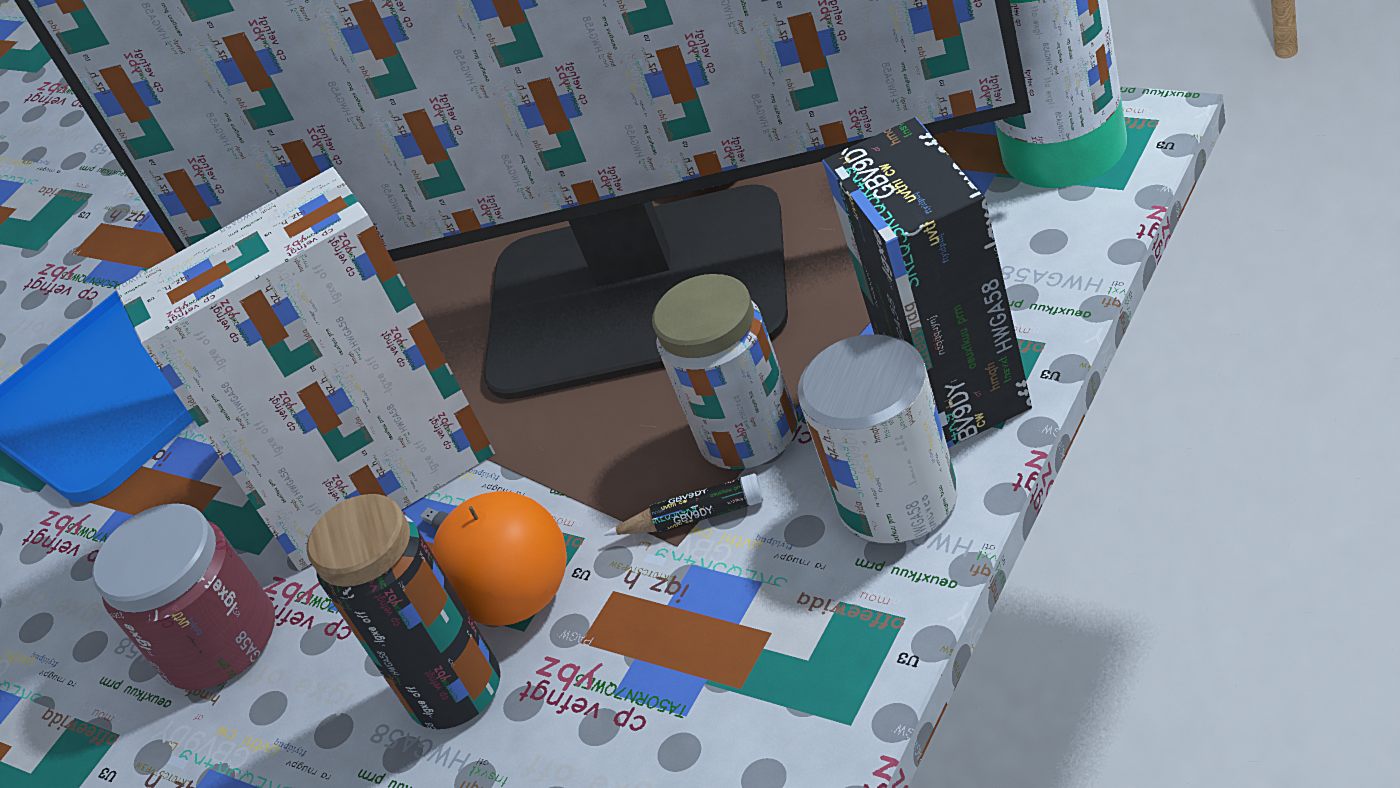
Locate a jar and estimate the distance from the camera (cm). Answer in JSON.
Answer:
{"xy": [403, 610], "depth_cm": 99.0}

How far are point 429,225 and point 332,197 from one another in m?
0.153

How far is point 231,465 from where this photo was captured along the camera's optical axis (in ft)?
3.694

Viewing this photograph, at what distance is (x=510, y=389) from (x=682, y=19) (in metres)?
0.287

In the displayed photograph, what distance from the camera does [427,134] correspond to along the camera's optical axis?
119.3 cm

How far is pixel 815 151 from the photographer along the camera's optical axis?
120.7 cm

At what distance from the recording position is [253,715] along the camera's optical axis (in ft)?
3.676

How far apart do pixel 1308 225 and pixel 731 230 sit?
1.013 metres

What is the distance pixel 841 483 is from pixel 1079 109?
1.114 ft

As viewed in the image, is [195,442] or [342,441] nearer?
[342,441]

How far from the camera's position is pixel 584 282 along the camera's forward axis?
4.294 feet

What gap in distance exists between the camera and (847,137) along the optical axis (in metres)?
1.198

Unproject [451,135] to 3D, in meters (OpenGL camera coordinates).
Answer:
(-0.165, 0.171, -1.194)

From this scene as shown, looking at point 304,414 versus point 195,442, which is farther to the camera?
point 195,442

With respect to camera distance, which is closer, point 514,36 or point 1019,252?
point 514,36

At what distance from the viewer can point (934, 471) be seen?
104.1 centimetres

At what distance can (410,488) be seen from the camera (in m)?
1.204

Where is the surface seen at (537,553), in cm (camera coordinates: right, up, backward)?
(-9.7, -9.5, -107.1)

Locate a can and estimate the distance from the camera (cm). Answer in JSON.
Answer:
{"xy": [879, 438], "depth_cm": 100.3}
